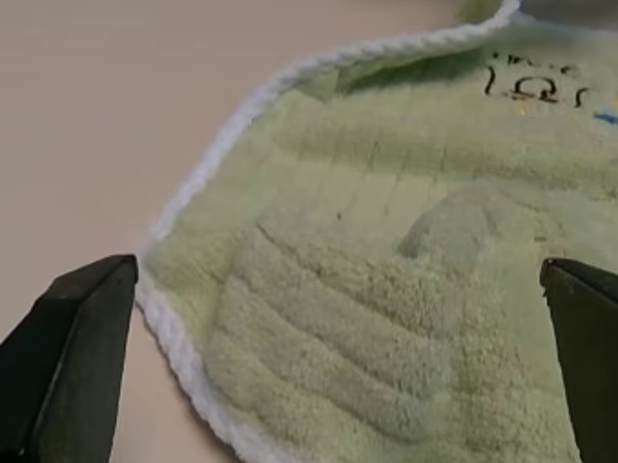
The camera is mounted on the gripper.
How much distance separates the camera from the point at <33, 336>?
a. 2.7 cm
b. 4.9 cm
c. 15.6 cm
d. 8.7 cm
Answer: d. 8.7 cm
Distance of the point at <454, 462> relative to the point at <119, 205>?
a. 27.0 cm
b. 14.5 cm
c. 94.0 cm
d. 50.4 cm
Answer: b. 14.5 cm
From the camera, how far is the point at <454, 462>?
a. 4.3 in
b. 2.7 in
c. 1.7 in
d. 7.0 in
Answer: d. 7.0 in
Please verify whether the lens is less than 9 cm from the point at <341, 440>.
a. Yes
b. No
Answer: b. No
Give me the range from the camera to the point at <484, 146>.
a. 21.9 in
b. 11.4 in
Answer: b. 11.4 in
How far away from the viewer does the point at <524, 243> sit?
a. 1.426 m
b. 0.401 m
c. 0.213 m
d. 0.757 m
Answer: c. 0.213 m
